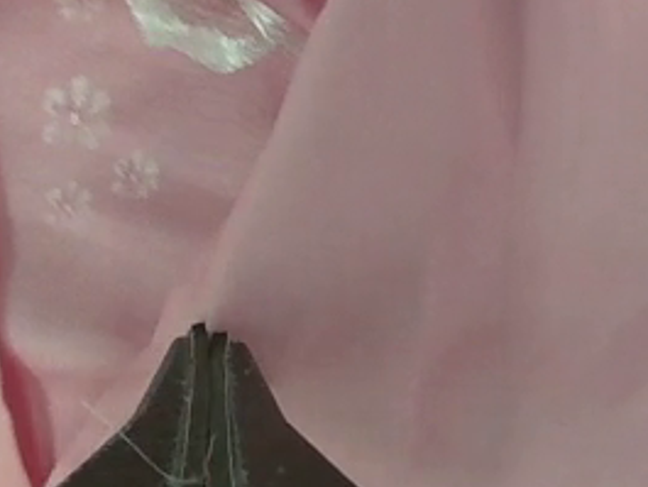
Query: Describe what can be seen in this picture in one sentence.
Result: A dark gripper with closed fingers points at folds of pink fabric, with small pale flower designs and a shiny whitish patch at the upper left.
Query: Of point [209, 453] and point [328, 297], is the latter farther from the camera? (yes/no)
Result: yes
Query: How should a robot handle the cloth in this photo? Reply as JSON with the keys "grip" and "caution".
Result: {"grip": "pinch a fold gently between the fingertips", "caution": "avoid snagging or pulling the thin material"}
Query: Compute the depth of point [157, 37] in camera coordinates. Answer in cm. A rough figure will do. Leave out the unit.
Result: 20
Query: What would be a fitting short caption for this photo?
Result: Gripper over soft fabric
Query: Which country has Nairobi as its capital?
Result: Kenya
